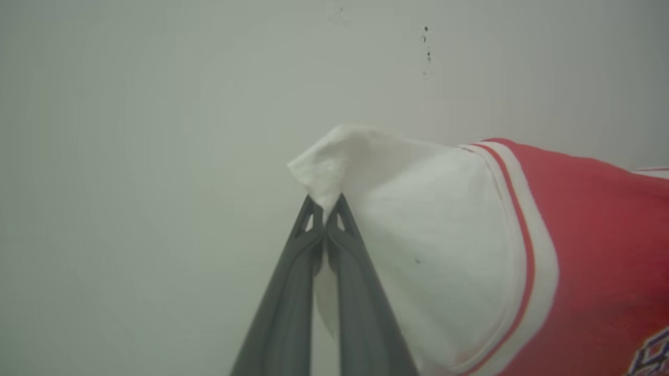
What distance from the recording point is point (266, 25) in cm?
26.5

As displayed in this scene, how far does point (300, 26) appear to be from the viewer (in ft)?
0.880

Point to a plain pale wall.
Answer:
[130, 104]

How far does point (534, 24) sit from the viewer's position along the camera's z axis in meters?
0.277

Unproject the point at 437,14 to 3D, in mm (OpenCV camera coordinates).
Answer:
(116, -183, 275)

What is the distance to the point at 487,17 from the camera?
0.905ft

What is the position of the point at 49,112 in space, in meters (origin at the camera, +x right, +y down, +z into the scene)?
(-0.300, -0.071, 0.254)

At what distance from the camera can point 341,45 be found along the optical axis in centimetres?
27.2

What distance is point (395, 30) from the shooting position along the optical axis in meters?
0.277

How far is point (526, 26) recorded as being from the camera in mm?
278

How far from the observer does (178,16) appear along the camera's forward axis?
0.259m
